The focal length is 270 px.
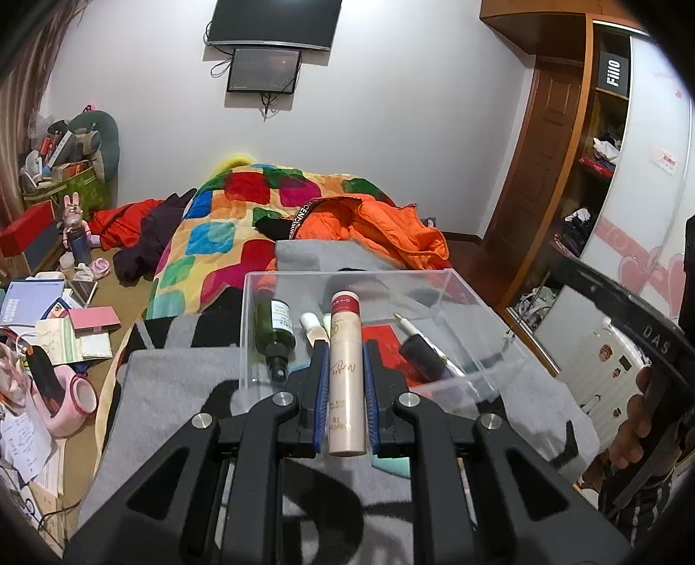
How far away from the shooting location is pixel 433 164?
1.869 meters

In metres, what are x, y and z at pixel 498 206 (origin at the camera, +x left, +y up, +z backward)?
(-1.409, 0.697, -2.148)

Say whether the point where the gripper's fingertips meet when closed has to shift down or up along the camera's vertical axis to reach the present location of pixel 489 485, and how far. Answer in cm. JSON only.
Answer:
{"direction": "down", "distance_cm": 1.6}

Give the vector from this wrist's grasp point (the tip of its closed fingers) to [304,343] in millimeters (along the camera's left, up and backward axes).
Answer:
(49, -36, -163)

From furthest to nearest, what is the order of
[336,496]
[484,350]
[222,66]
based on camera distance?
[222,66]
[484,350]
[336,496]

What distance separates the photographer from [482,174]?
80.24 inches

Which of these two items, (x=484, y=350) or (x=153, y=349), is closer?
(x=153, y=349)

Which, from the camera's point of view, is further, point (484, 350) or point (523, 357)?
point (484, 350)

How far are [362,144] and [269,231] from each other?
1.298 meters

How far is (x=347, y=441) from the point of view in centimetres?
8.1

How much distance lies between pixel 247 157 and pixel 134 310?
4.122ft

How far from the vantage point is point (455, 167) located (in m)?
1.937

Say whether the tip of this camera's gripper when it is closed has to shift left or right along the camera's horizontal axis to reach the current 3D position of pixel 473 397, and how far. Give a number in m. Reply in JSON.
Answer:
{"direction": "right", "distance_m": 0.128}

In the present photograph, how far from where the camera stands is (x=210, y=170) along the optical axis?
1449 mm

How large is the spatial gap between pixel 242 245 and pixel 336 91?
1.349 meters

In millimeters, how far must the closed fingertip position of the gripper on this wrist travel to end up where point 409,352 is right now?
116

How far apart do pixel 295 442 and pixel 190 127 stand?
1799 millimetres

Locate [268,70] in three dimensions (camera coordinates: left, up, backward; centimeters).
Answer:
(45.0, 119.2, -111.8)

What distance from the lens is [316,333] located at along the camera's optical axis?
0.285 metres

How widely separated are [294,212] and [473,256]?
1.938 metres

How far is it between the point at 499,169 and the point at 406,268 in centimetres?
220.9

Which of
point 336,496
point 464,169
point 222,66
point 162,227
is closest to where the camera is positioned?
point 336,496

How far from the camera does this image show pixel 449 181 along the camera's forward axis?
200.3 cm

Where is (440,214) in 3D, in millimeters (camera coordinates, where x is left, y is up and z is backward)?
(-809, 581, -2195)

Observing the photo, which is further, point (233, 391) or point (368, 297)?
point (368, 297)

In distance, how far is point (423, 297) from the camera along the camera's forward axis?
346mm

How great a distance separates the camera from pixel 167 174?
1346 mm
